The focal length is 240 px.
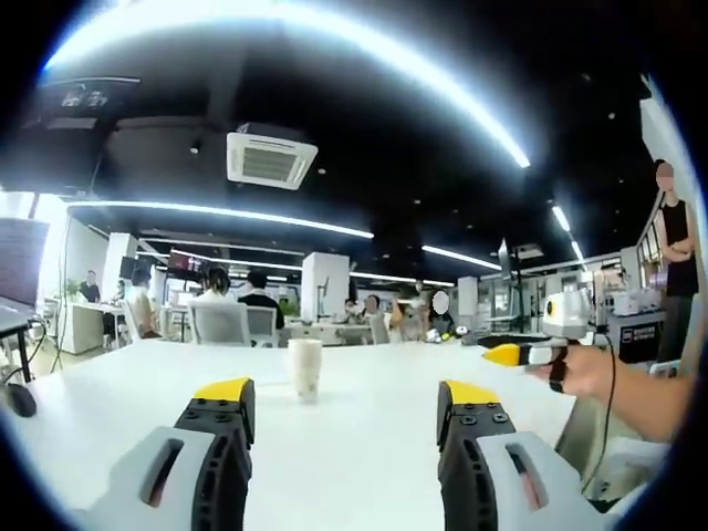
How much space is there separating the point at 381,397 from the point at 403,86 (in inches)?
88.52

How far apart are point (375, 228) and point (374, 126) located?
2412mm

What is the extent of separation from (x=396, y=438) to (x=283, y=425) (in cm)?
18.9

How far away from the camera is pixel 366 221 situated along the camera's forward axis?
13.658ft

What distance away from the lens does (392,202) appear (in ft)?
11.558

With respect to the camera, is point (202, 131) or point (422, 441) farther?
point (202, 131)

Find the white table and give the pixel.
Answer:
(99, 388)

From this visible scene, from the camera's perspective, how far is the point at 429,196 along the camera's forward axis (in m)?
3.248

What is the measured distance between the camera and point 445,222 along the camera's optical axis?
3952 millimetres

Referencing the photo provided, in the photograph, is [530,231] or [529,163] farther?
[530,231]

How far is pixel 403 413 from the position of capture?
397 millimetres

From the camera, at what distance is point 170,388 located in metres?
0.367

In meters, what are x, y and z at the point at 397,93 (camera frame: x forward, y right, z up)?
(1.611, 0.418, 1.660)

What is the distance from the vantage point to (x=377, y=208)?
12.203 ft

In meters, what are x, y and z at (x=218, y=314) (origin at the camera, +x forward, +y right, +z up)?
(1.409, -0.912, -0.259)

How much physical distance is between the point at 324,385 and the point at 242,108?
263.9 cm

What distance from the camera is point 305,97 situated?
5.685 feet

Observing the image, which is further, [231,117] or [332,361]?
[231,117]
